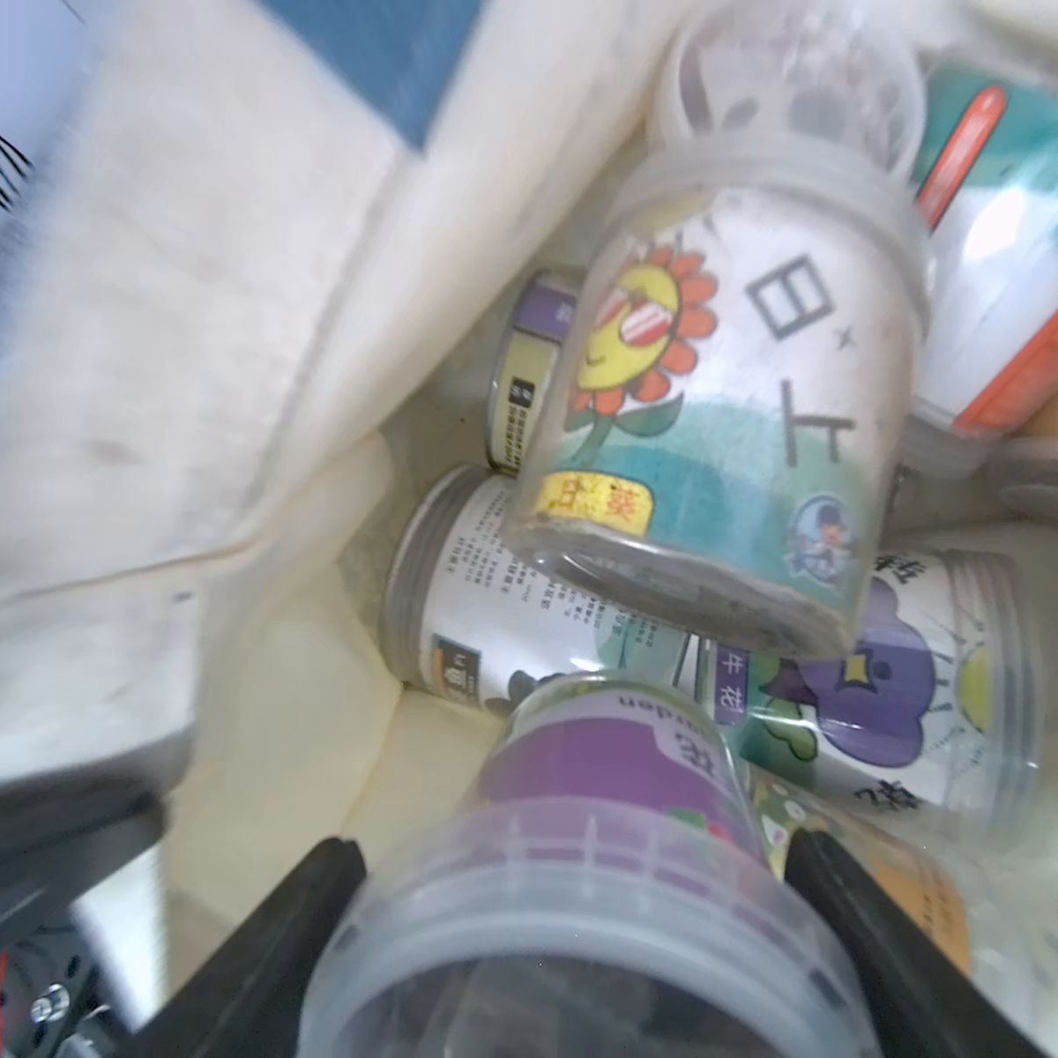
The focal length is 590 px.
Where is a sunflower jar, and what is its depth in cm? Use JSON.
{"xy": [717, 412], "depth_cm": 11.0}
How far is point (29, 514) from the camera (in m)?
0.068
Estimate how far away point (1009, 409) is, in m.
0.168
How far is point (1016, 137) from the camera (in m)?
0.138
